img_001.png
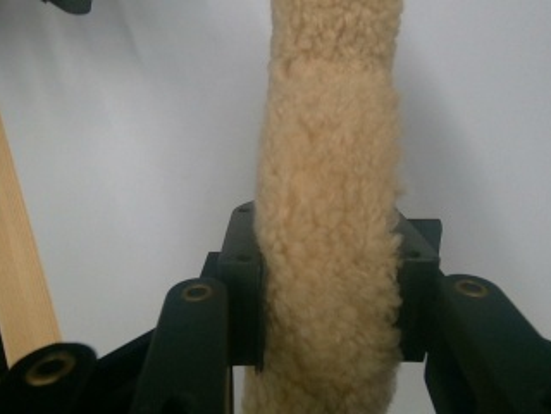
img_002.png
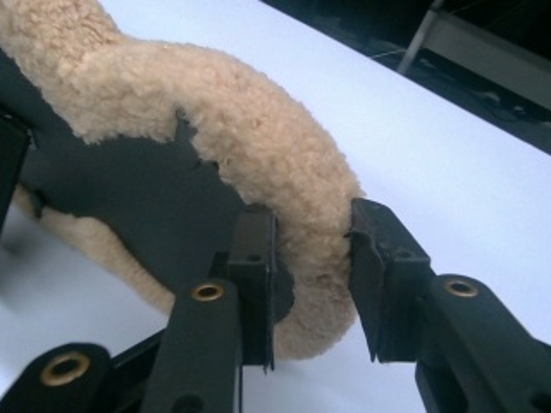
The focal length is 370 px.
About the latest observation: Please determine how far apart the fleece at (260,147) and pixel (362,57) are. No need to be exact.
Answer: around 0.36 m
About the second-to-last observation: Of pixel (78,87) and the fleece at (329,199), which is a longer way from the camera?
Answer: pixel (78,87)
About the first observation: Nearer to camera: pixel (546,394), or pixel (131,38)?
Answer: pixel (546,394)
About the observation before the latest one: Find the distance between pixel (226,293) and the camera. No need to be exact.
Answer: around 0.07 m
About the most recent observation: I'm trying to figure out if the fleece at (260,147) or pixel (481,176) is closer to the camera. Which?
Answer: the fleece at (260,147)
